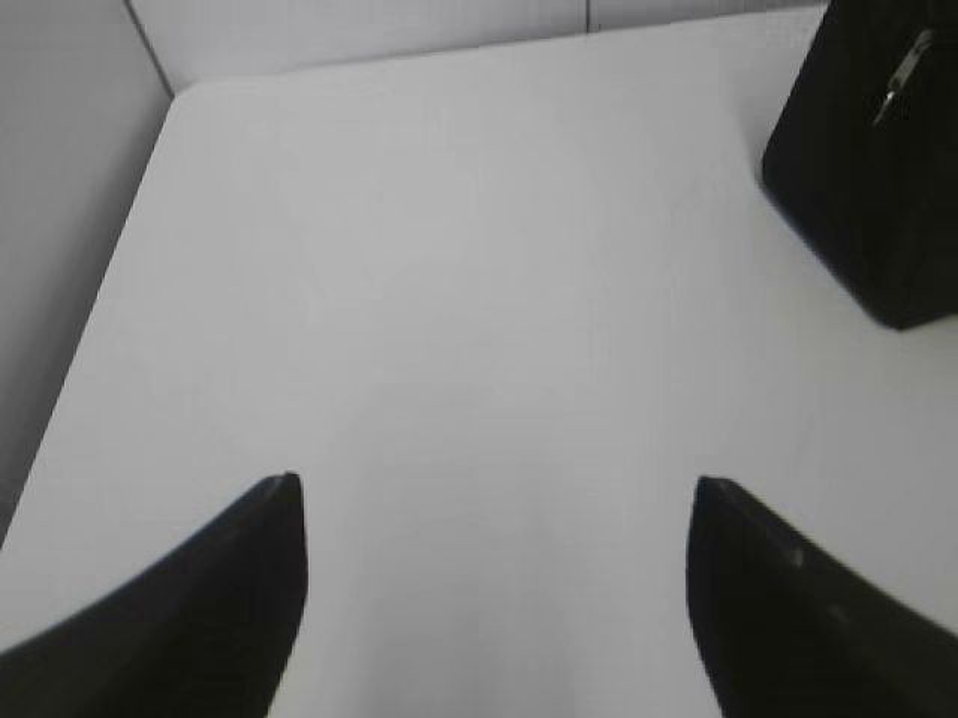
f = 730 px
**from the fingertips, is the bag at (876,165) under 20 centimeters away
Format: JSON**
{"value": false}

